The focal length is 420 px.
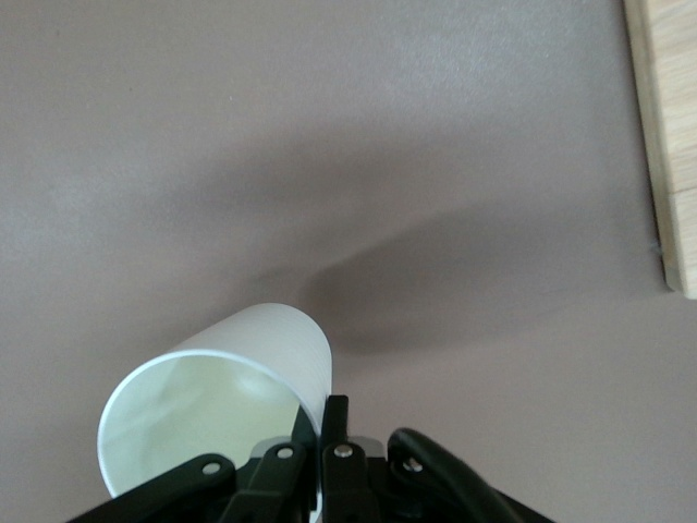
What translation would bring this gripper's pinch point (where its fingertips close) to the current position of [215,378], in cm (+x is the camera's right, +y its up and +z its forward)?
(-5.5, 0.4, 3.9)

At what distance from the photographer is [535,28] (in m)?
0.183

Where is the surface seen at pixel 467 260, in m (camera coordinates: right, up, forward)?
(0.061, 0.001, 0.221)

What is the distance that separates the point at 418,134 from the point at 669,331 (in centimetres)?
16.8

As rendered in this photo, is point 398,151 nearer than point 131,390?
No

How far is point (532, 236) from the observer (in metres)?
0.213

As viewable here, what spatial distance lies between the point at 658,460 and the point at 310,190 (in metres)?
0.256

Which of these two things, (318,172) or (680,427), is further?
(680,427)

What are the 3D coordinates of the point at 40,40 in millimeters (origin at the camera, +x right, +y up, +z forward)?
(-155, 111, 209)

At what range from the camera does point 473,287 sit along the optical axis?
8.85 inches

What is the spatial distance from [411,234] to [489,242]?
0.040m

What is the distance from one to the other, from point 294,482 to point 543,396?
7.40 inches

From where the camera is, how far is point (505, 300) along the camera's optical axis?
0.225 m

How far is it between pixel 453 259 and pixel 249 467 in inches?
5.71

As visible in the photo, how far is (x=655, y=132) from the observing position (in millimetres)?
181

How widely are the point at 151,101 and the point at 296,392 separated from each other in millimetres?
169

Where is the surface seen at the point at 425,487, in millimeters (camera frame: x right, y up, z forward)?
(18, -54, 100)

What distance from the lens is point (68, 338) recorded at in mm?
266

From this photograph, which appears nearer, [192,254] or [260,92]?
[260,92]

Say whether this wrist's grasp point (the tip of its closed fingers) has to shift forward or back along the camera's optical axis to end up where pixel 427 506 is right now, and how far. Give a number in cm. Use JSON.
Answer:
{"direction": "back", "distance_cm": 6.5}

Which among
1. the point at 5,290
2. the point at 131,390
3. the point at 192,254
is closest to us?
the point at 131,390

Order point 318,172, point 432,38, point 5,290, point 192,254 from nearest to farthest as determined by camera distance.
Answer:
point 432,38 < point 318,172 < point 192,254 < point 5,290

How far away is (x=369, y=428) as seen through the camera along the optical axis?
0.862 ft

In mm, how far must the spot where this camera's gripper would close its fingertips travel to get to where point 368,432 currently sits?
112

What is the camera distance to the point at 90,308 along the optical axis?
257mm

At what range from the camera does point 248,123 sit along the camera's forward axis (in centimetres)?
21.1

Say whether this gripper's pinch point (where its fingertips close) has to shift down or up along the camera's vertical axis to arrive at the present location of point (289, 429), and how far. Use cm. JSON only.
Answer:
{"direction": "down", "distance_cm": 2.0}
